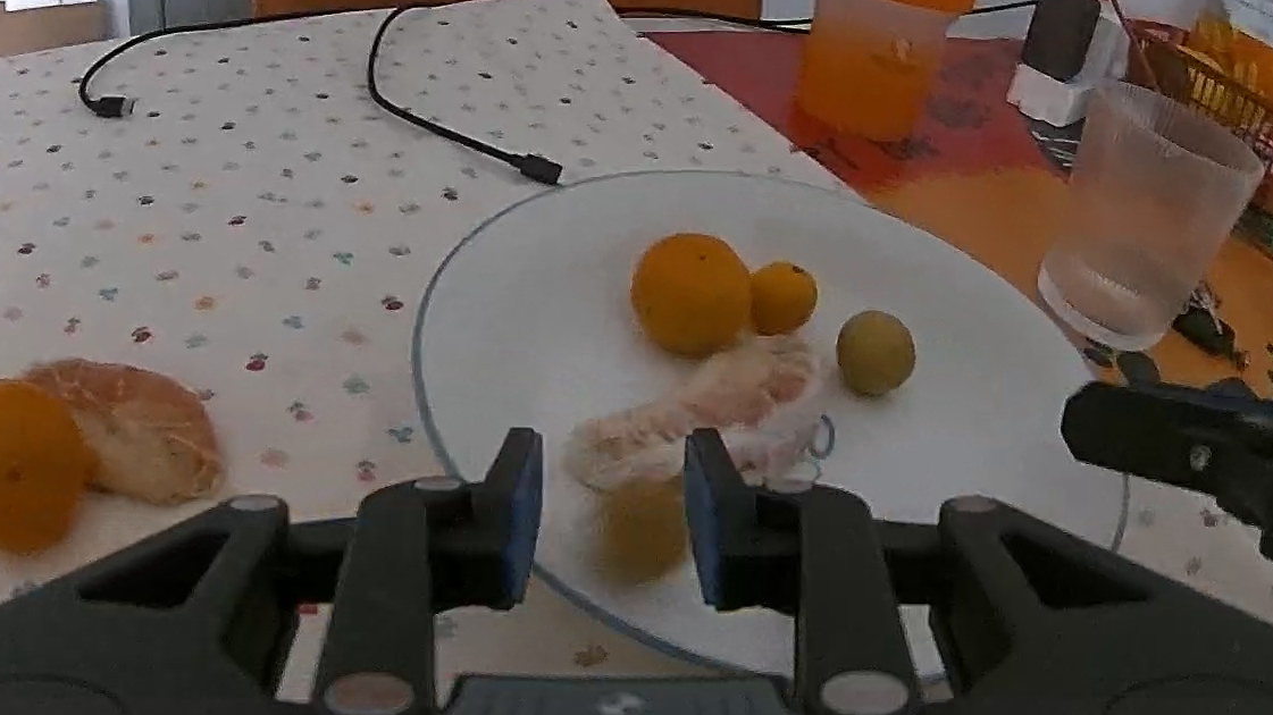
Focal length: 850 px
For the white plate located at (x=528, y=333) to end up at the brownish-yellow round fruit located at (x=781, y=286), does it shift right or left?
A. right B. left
A
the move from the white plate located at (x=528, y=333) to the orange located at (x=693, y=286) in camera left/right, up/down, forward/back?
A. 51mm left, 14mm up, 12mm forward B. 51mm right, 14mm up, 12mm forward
B
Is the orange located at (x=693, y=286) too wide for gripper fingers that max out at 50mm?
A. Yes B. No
B
